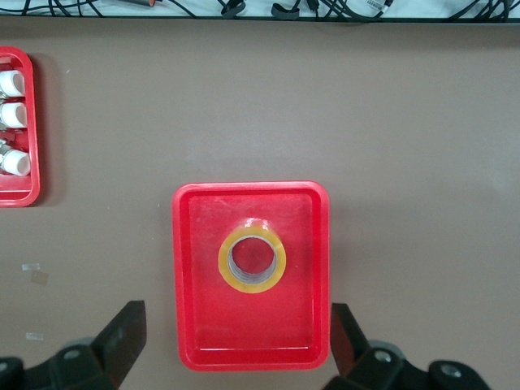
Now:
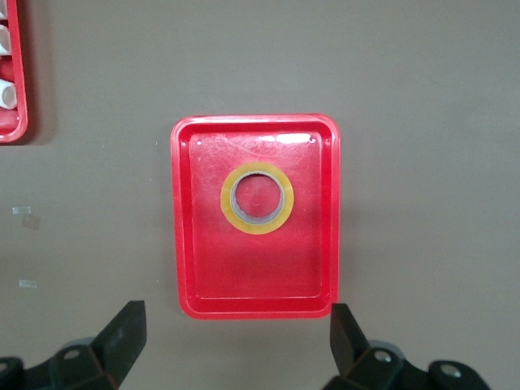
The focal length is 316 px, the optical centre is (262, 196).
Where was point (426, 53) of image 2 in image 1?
[407, 123]
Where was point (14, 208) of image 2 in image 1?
[23, 265]
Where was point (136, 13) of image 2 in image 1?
[141, 88]
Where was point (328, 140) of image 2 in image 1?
[318, 203]
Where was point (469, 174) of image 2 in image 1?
[450, 232]
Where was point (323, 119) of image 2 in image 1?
[313, 184]
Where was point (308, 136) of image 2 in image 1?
[300, 198]
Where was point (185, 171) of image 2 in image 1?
[185, 232]
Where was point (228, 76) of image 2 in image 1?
[225, 144]
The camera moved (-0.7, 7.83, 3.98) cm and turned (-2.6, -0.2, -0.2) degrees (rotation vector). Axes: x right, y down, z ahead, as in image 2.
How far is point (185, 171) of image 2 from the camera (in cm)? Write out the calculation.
Match in image 1: (185, 232)
Lens distortion: small
Corrected for the turn = (185, 232) rotated by (2.6, 0.2, 0.2) degrees = (186, 217)
Disparity in y = 217 - 171 = 46 px
Pixels from centre = 217 - 196 = 21 px
Depth = (focal length × move down - pixels from centre × move ahead) / disparity = (316 × 7.83 - 21 × 3.98) / 46 = (2474.28 - 83.58) / 46 = 2390.7 / 46 = 52.0 cm
